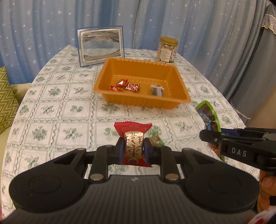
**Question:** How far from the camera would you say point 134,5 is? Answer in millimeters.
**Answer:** 570

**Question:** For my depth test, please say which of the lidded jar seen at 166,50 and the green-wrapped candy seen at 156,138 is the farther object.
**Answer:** lidded jar

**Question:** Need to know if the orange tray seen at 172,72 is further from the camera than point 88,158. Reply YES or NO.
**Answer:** YES

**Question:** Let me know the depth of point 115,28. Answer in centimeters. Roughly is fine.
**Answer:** 50

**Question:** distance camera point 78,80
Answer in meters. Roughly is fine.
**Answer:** 0.43

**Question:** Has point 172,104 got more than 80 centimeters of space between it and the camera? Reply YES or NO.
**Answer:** NO

